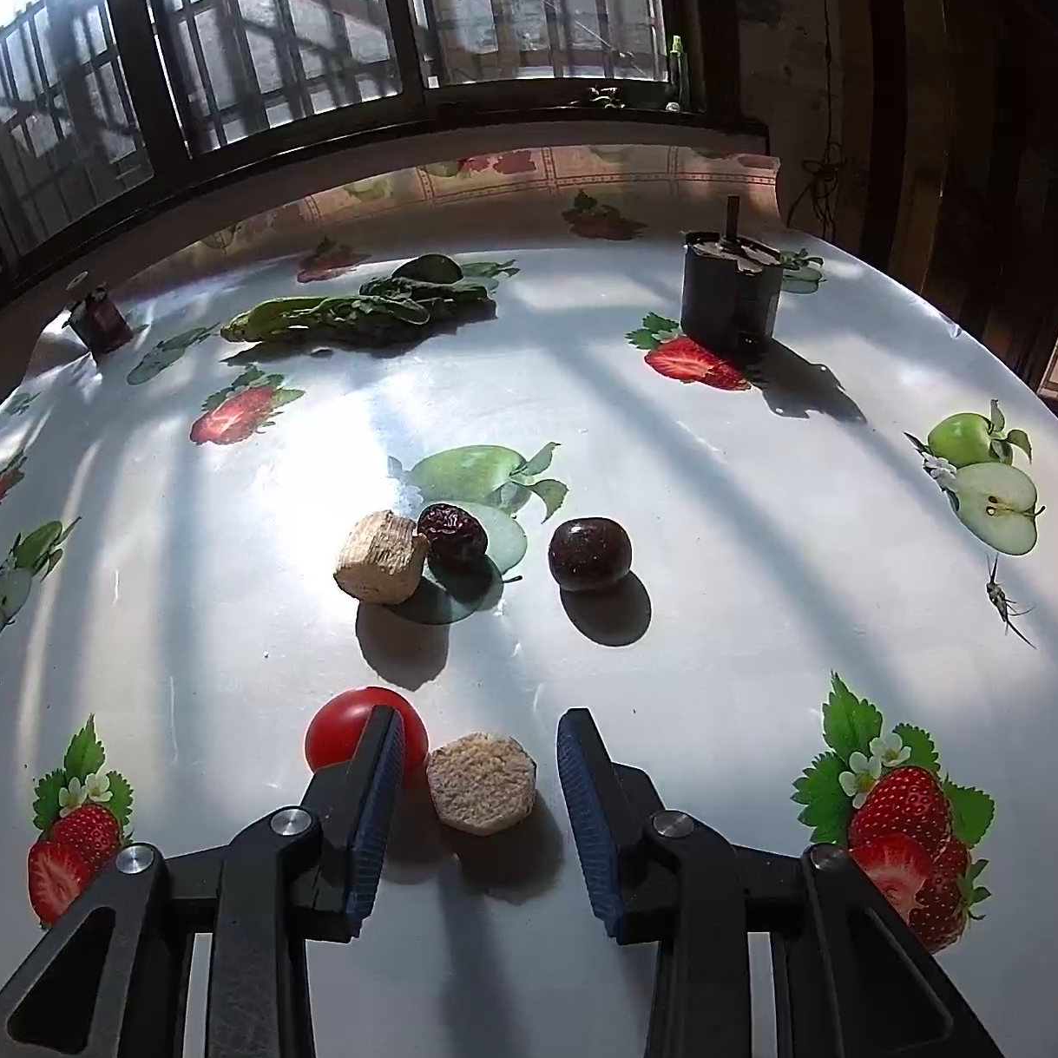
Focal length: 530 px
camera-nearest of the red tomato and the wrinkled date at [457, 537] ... The red tomato.
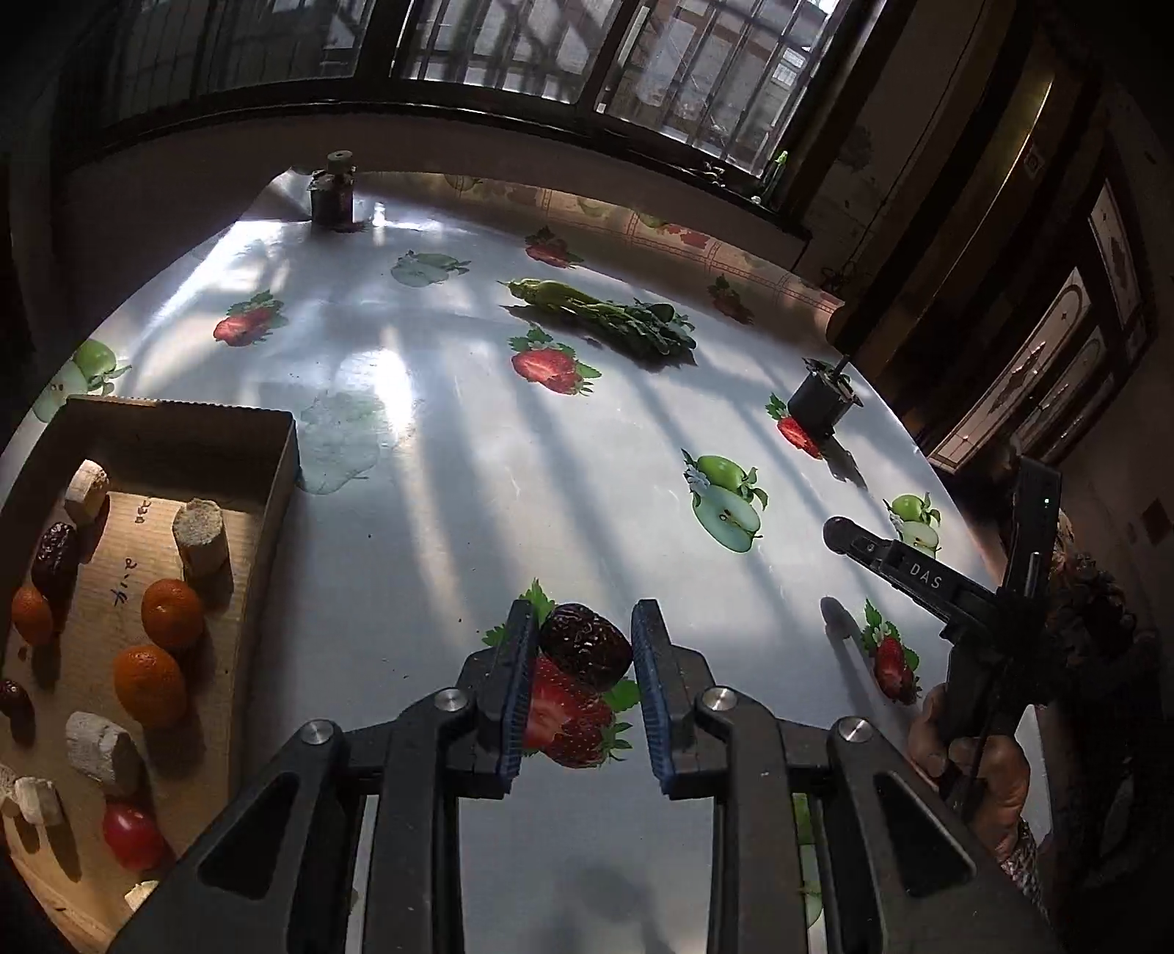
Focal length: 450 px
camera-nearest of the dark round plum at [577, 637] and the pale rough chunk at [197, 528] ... The dark round plum.
